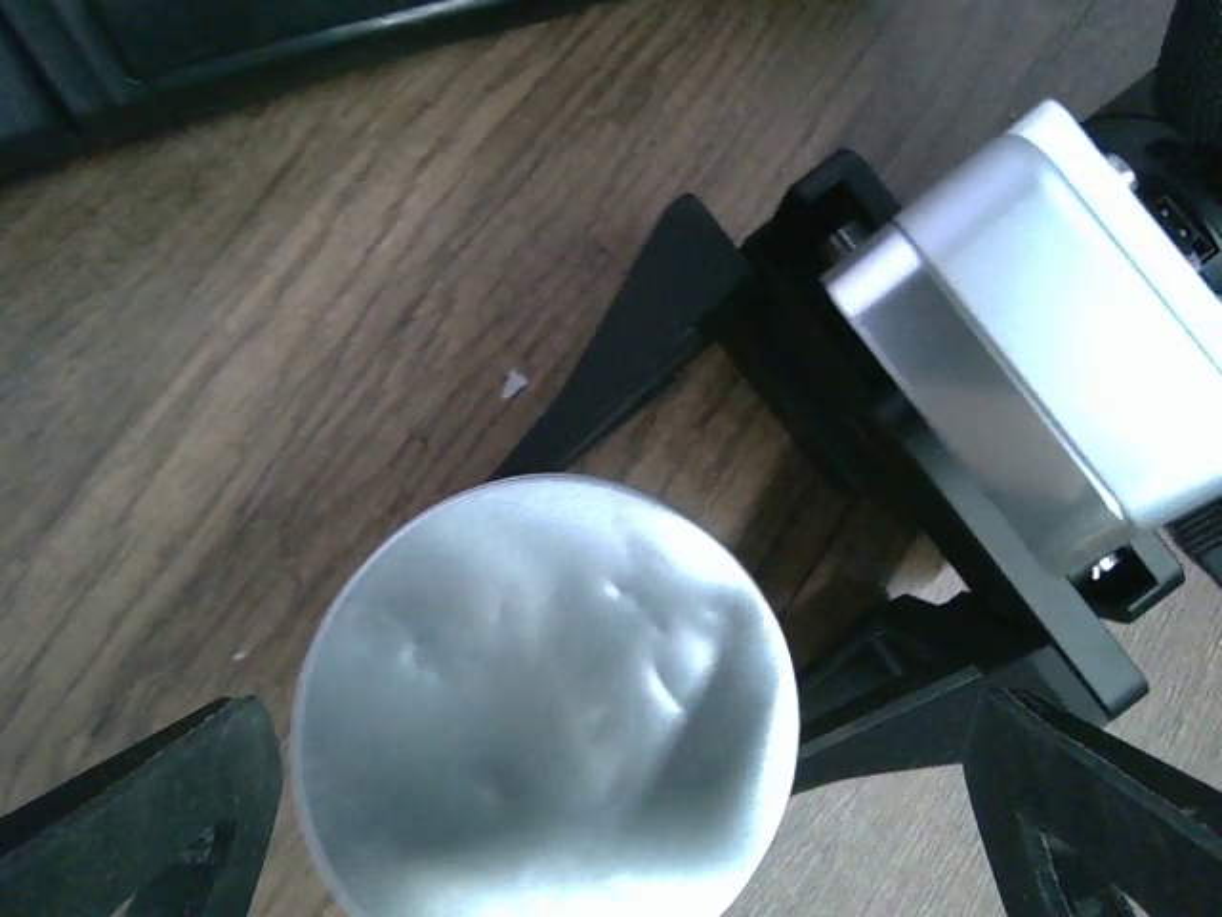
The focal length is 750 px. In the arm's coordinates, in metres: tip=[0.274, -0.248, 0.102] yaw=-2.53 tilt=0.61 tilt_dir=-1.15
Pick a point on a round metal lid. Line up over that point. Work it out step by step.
Round metal lid: at (545, 711)
Spot straight below the gripper: (602, 704)
Error right in the picture ≈ -0.009 m
Error up in the picture ≈ -0.001 m
Picture right, in the arm's axes = (cos(yaw), sin(yaw)) = (cos(-2.53), sin(-2.53)) = (-0.819, -0.574)
Picture up, in the arm's axes = (-sin(yaw), cos(yaw)) = (0.574, -0.819)
Move = error right * picture right + error up * picture up = -0.009 * (-0.819, -0.574) + (-0.001) * (0.574, -0.819) = (0.007, 0.006) m
Target = tip + move = (0.274, -0.248) + (0.007, 0.006) = (0.281, -0.242) m
Distance to move = sqrt(0.007^2 + 0.006^2) = 0.009 m
Lined up to begin with (within 0.02 m)? 0.009 < 0.02, so yes
